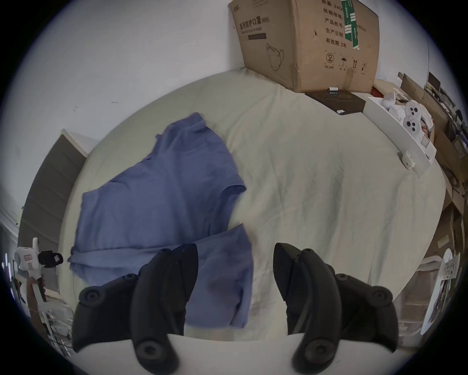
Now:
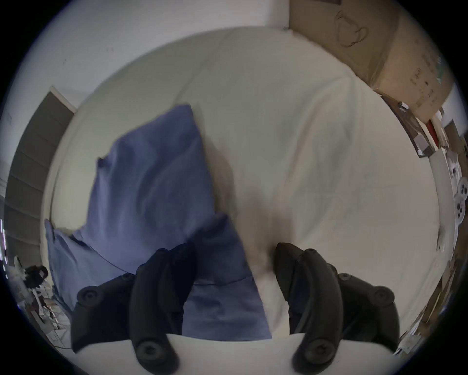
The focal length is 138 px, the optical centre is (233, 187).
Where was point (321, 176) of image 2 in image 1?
[247, 143]
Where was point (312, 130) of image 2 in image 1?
[243, 129]
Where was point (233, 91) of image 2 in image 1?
[209, 125]
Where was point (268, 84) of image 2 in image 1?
[225, 118]
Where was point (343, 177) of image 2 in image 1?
[259, 140]
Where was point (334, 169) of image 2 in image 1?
[254, 139]
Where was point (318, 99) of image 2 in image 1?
[249, 116]
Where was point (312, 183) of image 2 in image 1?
[242, 146]
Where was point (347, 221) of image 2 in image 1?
[263, 153]
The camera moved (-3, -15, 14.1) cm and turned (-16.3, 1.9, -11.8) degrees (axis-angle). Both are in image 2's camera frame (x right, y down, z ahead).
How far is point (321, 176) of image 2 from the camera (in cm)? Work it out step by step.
Match in image 1: (247, 143)
Lens distortion: too large to triangulate
Depth by eye: about 10.4 cm
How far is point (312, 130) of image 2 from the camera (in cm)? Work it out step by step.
Match in image 1: (243, 129)
Lens distortion: too large to triangulate
Depth by eye: about 11.7 cm
